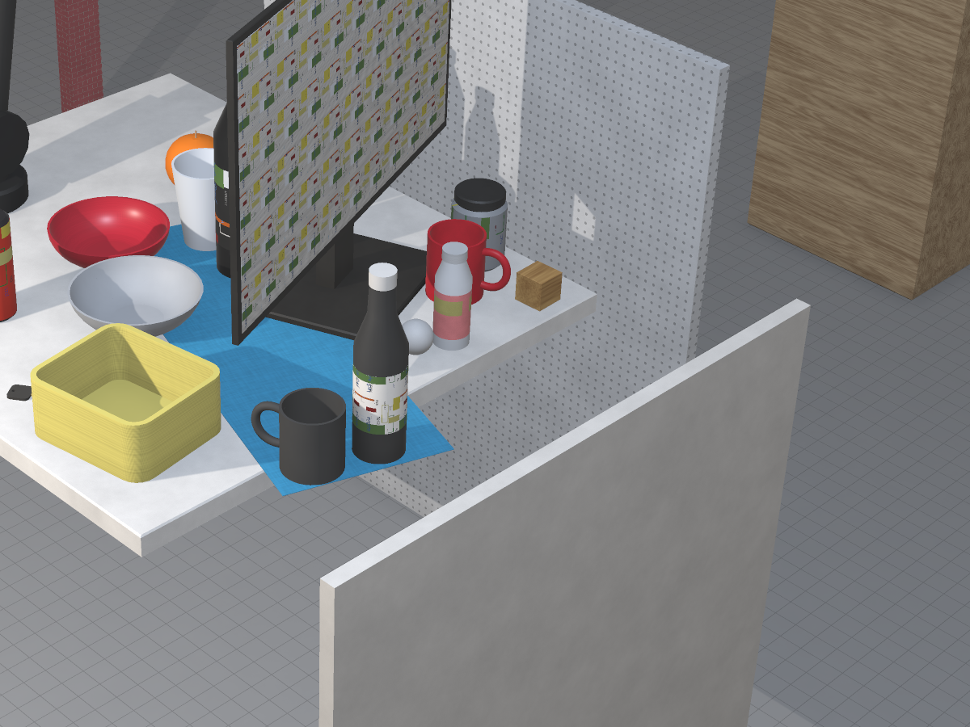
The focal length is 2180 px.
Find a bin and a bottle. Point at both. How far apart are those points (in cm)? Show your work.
Bin: at (130, 392), depth ≈ 248.4 cm
Bottle: at (380, 374), depth ≈ 233.0 cm
Gap in the image plane ≈ 29.3 cm
Depth gap = 248.4 - 233.0 = 15.4 cm
Distance = sqrt(gap in the image plane^2 + depth gap^2) = sqrt(29.3^2 + 15.4^2) = 33.1 cm
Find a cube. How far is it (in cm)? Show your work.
Location: (538, 286)
Edge pixels: (516, 274), (560, 296)
Apparent size = sqrt((560 - 516)^2 + (296 - 274)^2) = 49 px
Real size ≈ 6.1 cm
Depth = focal length * real size / apparent size = 2180 * 6.1 / 49 = 271.4 cm
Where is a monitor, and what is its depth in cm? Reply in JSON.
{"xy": [326, 152], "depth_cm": 252.1}
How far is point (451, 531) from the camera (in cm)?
213.6
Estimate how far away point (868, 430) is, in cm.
375.3
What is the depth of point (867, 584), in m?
3.400
